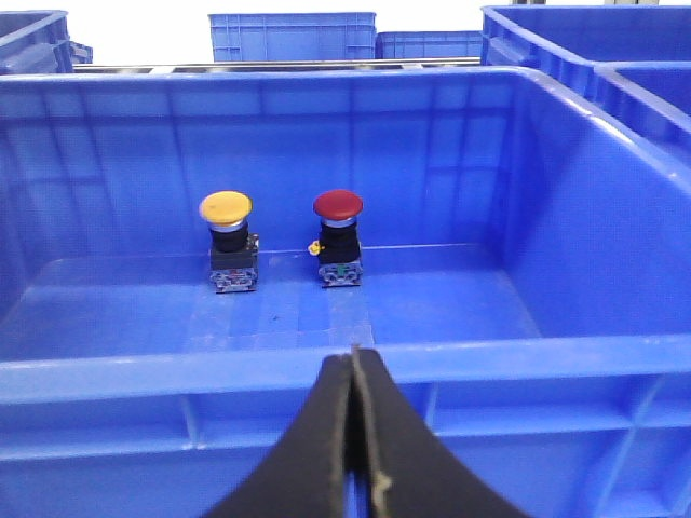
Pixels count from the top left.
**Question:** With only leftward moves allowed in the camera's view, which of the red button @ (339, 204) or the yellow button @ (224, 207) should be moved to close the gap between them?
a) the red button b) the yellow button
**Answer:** a) the red button

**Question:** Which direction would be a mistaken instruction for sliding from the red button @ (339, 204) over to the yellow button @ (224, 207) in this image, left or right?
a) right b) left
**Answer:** a) right

